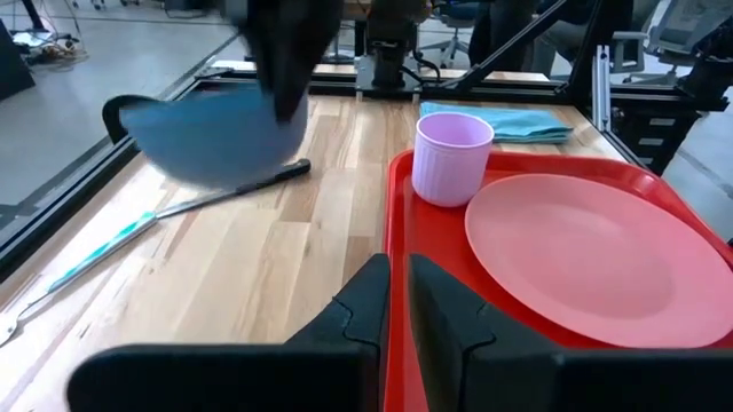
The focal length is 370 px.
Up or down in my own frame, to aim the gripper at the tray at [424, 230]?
down

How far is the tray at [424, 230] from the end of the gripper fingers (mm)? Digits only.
313

